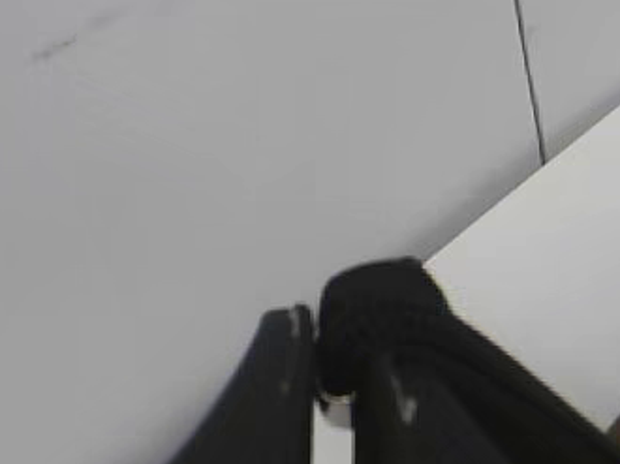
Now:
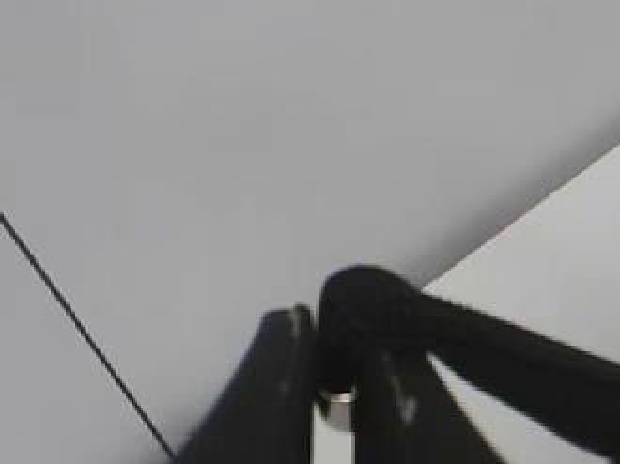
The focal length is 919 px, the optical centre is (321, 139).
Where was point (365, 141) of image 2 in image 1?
[231, 220]
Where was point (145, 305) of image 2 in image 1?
out of view
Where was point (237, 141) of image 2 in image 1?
[92, 226]
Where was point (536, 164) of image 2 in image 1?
[407, 235]
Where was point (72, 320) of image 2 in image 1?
out of view
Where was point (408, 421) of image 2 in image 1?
on the gripper
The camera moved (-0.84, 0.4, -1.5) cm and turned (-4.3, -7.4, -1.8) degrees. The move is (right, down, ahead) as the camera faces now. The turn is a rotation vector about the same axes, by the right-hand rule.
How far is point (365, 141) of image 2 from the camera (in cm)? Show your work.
Match in image 1: (231, 220)
Lens distortion: small
Corrected for the turn = (231, 220) rotated by (4.3, 7.4, 1.8) degrees = (349, 150)
Disparity in x = 349 - 365 = -16 px
Pixels from centre = 349 - 321 = 28 px
Depth = (focal length * move right - pixels from centre * move ahead) / disparity = (919 * (-0.84) - 28 * (-1.5)) / (-16) = (-771.96 - (-42)) / (-16) = -729.96 / (-16) = 45.6 cm
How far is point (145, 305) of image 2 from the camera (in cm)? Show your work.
Match in image 1: out of view, so can't triangulate
Depth: about 43.6 cm
